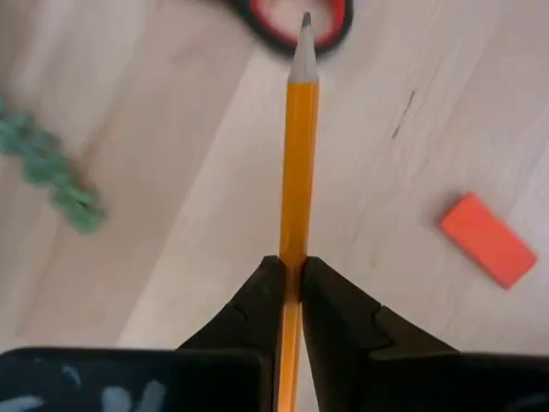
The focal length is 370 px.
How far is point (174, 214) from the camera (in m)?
0.174
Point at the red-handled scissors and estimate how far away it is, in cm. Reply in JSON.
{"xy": [291, 21], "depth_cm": 16.5}
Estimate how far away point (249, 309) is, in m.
0.071
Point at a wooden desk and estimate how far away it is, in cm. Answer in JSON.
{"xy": [162, 172], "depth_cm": 17.2}
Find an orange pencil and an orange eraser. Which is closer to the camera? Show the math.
Orange pencil: pixel (299, 160), depth ≈ 8.7 cm
Orange eraser: pixel (487, 238), depth ≈ 16.8 cm
Compare the depths: 8.7 < 16.8
Closer: orange pencil
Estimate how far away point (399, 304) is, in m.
0.178
